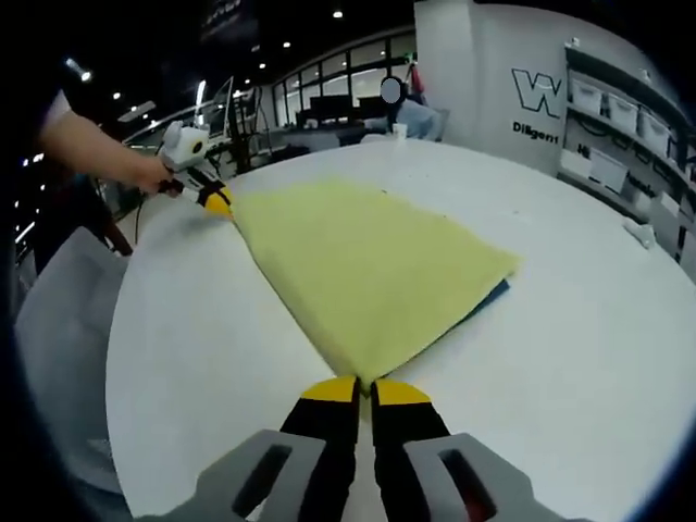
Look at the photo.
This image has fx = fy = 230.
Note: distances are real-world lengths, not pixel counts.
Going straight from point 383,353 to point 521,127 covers 263.1 cm.
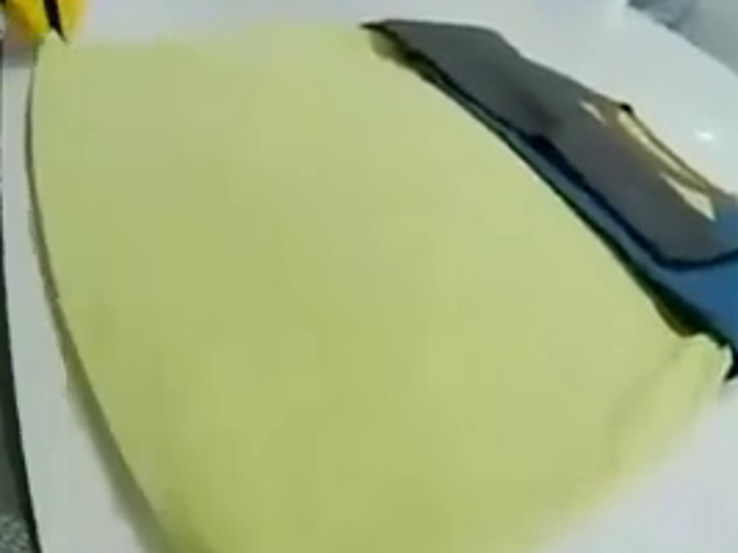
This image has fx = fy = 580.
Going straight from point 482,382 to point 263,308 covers 7.8 cm.
